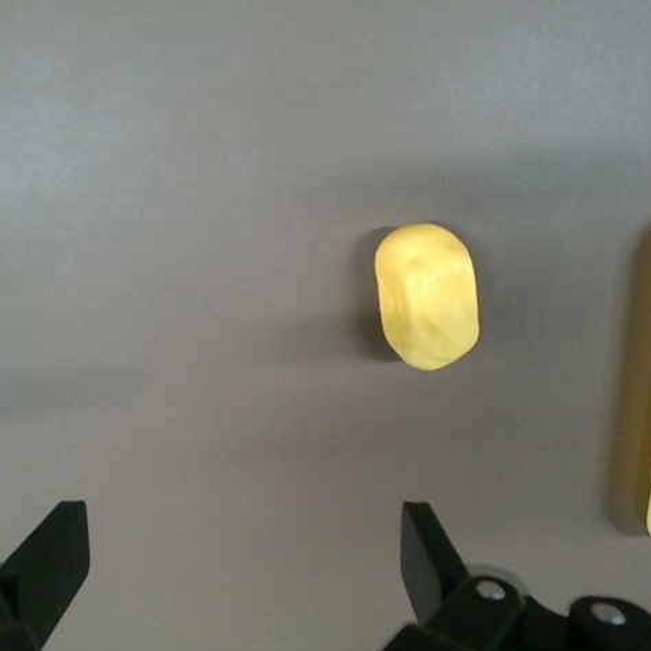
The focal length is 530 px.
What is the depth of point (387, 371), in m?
0.37
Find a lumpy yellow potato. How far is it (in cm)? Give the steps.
Location: (426, 275)
Endpoints: (419, 225), (436, 368)
Span in the image = sqrt((436 - 419)**2 + (368 - 225)**2) = 144 px
Real span ~ 8.3 cm
Distance = focal length * real span / span in the image = 530 * 8.3 / 144 = 30.5 cm
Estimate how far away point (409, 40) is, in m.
0.31
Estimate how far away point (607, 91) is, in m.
0.32
